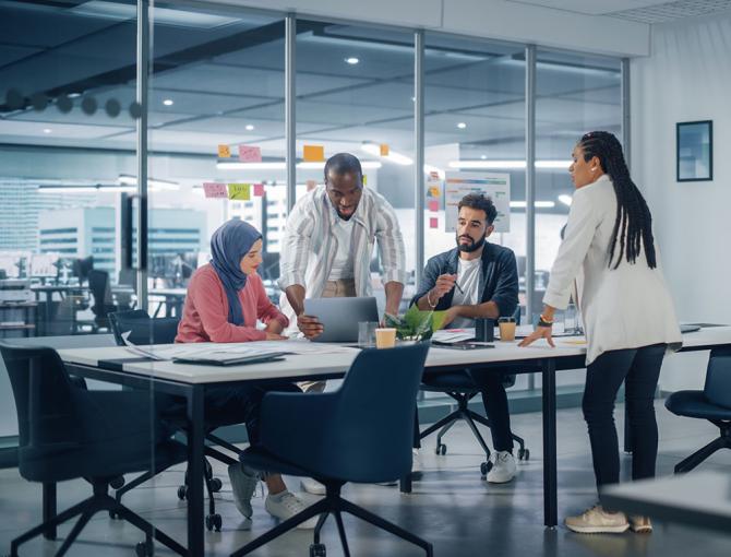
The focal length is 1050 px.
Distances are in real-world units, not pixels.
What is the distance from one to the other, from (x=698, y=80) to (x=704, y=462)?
3.43 metres

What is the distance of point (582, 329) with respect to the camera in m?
5.00

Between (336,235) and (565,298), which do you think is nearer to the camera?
(565,298)

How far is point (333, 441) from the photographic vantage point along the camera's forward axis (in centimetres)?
334

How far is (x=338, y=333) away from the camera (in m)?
4.47

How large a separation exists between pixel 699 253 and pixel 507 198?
1556 mm

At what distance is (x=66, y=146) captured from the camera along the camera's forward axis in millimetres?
3295

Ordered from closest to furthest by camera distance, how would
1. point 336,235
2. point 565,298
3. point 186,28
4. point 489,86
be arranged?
1. point 565,298
2. point 336,235
3. point 186,28
4. point 489,86

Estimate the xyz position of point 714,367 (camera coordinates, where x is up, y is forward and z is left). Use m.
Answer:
(-0.41, 4.79, -1.59)

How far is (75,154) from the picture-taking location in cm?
322

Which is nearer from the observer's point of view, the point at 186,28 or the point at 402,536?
the point at 402,536

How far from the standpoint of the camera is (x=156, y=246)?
632 centimetres

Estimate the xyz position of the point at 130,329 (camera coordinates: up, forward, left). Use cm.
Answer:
(-18, 371, 83)

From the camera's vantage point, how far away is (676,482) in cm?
146

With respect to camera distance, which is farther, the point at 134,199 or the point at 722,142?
the point at 722,142

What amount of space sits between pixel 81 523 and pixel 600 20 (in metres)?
5.92

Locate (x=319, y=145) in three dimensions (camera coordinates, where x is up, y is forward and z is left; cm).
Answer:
(84, 666, 29)

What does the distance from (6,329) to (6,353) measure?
9cm

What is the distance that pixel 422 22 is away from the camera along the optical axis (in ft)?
22.8

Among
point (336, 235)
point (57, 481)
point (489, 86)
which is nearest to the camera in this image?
point (57, 481)

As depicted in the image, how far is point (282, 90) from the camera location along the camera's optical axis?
6508 mm

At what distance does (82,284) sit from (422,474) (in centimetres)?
260

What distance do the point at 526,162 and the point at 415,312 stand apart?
12.5 feet
